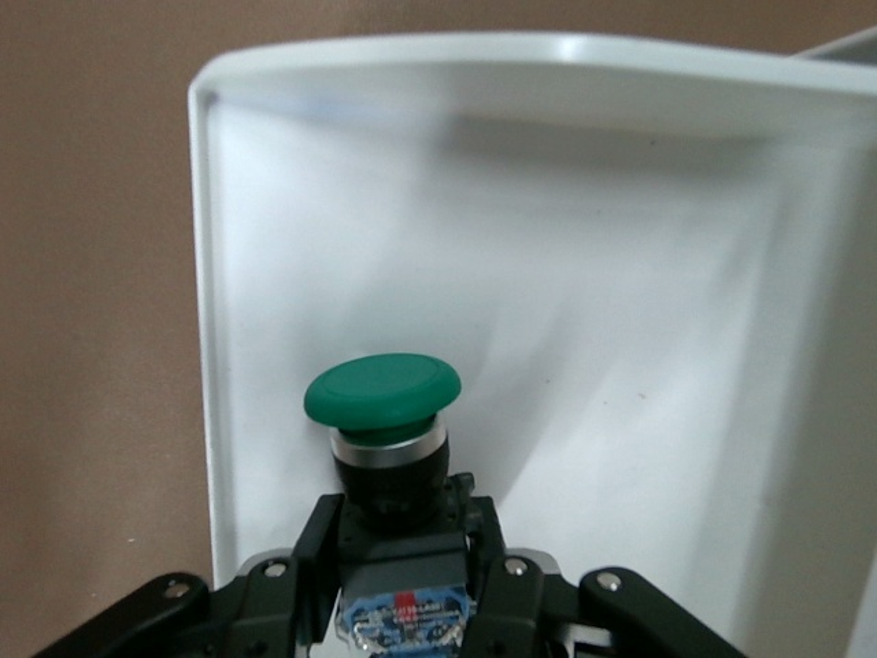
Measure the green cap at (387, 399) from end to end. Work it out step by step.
Physical size ~ 3.6 cm
Edge pixels: (304, 399), (454, 399)
Size in pixels = 454 - 304 = 150 px
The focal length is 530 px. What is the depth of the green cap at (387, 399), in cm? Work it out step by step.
Distance from the camera = focal length * physical size / size in pixels = 530 * 3.6 / 150 = 12.7 cm
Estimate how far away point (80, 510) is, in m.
0.24
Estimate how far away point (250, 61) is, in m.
0.12
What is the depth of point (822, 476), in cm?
16.8
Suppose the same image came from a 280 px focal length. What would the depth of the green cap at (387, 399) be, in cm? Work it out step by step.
Distance from the camera = focal length * physical size / size in pixels = 280 * 3.6 / 150 = 6.7 cm
